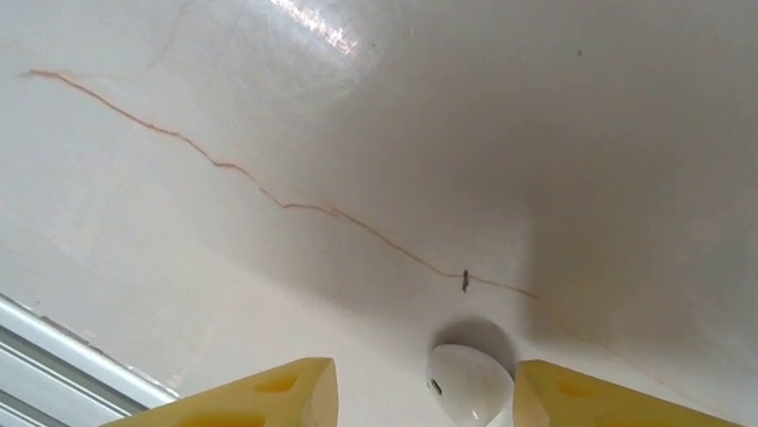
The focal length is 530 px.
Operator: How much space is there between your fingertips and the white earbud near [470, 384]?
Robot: 0.4 inches.
